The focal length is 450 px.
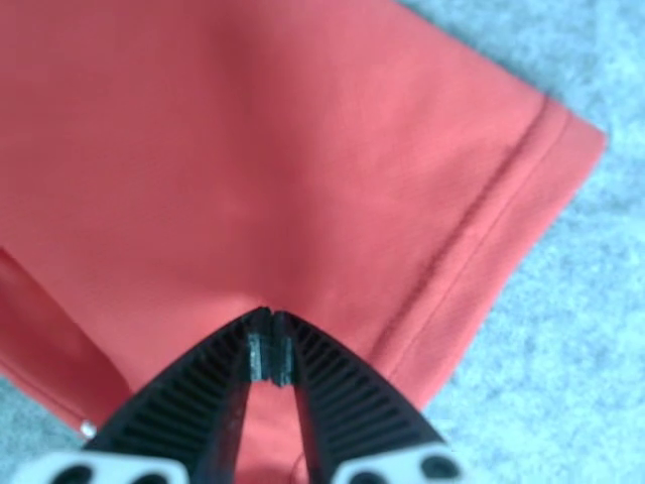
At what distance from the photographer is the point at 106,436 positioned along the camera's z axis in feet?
0.258

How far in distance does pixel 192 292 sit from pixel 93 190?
1.56 inches

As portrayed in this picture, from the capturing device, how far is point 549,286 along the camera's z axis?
0.460 ft

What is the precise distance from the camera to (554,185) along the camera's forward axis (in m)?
0.125

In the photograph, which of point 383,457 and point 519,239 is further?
point 519,239

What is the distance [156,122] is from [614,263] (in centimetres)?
13.9

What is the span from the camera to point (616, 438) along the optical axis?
15.4cm

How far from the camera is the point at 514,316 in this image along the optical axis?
0.468 feet

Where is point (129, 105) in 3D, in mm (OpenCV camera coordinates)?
(-53, -37, 122)

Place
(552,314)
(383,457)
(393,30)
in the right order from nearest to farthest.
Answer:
1. (383,457)
2. (393,30)
3. (552,314)

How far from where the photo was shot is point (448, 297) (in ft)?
0.429

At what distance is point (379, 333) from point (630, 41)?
0.347ft

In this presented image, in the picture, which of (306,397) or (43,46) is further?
(43,46)

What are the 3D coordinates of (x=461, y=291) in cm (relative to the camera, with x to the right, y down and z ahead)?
(3.8, 1.4, 13.1)

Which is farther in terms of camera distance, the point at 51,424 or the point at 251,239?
the point at 51,424

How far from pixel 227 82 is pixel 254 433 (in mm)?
105

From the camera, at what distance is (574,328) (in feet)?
0.471

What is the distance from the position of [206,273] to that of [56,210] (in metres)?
0.045

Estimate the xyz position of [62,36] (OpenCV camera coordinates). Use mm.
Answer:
(-69, -53, 118)

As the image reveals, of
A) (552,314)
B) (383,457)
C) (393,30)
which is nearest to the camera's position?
(383,457)

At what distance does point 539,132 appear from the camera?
0.404ft

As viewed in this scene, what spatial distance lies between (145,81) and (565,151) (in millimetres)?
115

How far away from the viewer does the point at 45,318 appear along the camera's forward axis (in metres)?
0.135
